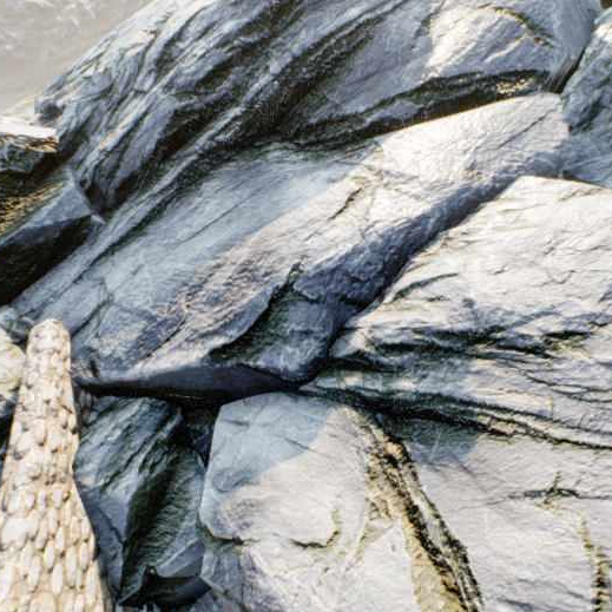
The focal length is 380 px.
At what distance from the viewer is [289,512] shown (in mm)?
4320

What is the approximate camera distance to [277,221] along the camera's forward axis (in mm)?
6708

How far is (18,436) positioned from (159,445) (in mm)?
1932

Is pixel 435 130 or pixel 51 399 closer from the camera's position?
pixel 51 399

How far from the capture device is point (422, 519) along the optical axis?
3.77 meters

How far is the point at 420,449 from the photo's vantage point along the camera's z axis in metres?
4.16

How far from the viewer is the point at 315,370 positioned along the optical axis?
5.54m

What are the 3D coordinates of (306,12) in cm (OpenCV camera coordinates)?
(0, -735, 899)

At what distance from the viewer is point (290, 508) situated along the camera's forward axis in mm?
4342

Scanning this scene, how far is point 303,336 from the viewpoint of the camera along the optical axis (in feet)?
18.1

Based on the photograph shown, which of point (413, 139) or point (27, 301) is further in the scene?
point (27, 301)

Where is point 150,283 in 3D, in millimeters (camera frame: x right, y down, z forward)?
(-2920, -435, 7079)

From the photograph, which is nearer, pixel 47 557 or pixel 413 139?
pixel 47 557

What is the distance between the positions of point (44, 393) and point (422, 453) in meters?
5.53

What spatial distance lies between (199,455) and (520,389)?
5.12m

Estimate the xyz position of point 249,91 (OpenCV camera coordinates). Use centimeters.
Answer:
(-134, -511, 866)

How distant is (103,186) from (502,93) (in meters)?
9.26

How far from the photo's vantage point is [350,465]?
14.7ft

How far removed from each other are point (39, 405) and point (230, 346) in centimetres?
297

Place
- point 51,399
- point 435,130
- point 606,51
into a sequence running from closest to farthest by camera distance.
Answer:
point 51,399, point 435,130, point 606,51

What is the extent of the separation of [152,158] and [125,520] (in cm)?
738

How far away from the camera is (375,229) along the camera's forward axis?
5.81 m

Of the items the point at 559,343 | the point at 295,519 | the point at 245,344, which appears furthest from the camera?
the point at 245,344
